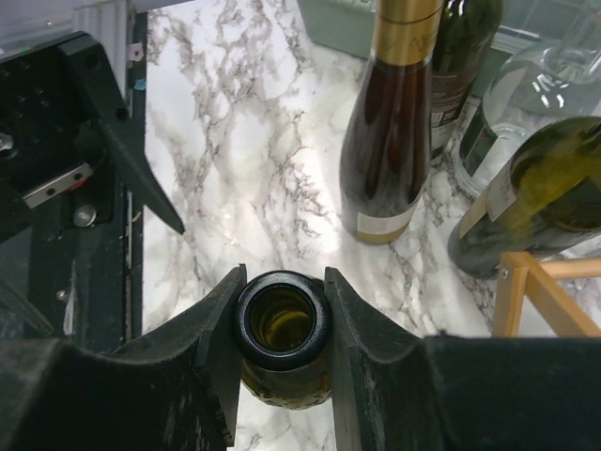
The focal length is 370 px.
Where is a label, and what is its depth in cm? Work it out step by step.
Position in the image: (378, 230)
Edges: (356, 231), (410, 219)
Size in pixels = √((410 - 356)² + (231 - 219)²) = 55 px
Physical size ≈ 5.3 cm
Distance = focal length · physical size / size in pixels = 370 · 5.3 / 55 = 35.7 cm
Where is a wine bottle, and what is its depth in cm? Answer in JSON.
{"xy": [283, 318], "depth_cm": 13.8}
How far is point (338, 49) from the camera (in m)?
0.499
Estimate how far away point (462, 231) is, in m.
0.347
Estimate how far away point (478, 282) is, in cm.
38.9
